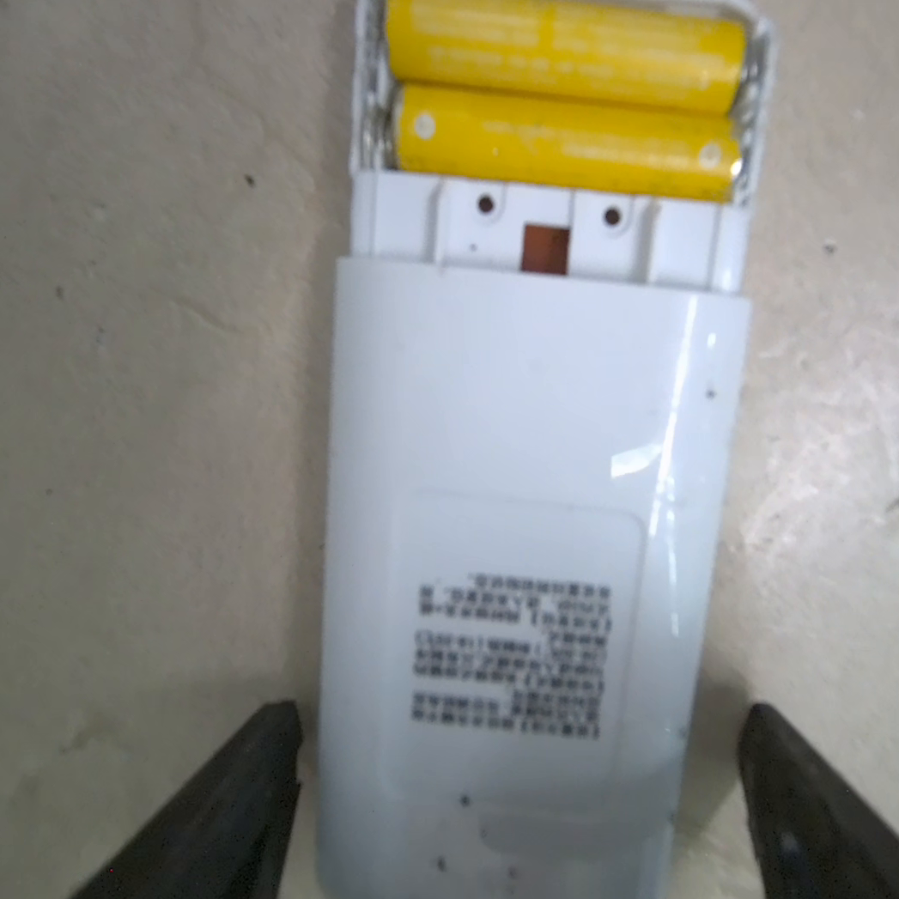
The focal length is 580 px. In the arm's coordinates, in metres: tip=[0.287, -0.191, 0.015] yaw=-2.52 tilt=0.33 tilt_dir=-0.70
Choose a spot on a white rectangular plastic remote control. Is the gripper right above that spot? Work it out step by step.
White rectangular plastic remote control: pixel (525, 446)
Going straight down, the gripper lands at: (508, 741)
Offset right in the image ≈ 0.004 m
Offset up in the image ≈ 0.048 m
Image right, in the arm's axes = (cos(yaw), sin(yaw)) = (cos(-2.52), sin(-2.52)) = (-0.813, -0.582)
Image up, in the arm's axes = (-sin(yaw), cos(yaw)) = (0.582, -0.813)
Move = offset right × image right + offset up × image up = 0.004 × (-0.813, -0.582) + 0.048 × (0.582, -0.813) = (0.025, -0.041) m
New position = tip + move = (0.287, -0.191) + (0.025, -0.041) = (0.312, -0.232) m
Length of the move = √(0.025² + (-0.041)²) = 0.048 m
Lined up (within 0.02 m)? 0.048 ≥ 0.02, so no
